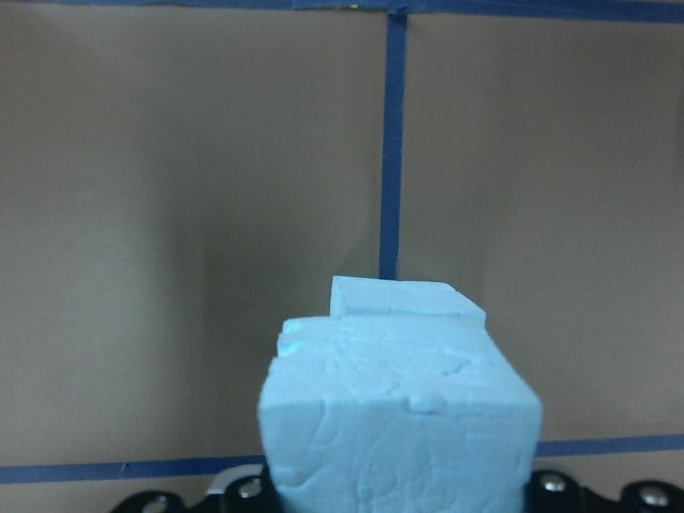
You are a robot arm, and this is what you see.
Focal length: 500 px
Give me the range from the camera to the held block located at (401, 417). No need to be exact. 5in
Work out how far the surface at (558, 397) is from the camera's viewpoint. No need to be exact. 11in
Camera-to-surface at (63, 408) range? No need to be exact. 10in
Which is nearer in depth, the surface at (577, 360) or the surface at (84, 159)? the surface at (84, 159)
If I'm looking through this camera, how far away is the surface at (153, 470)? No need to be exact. 11in
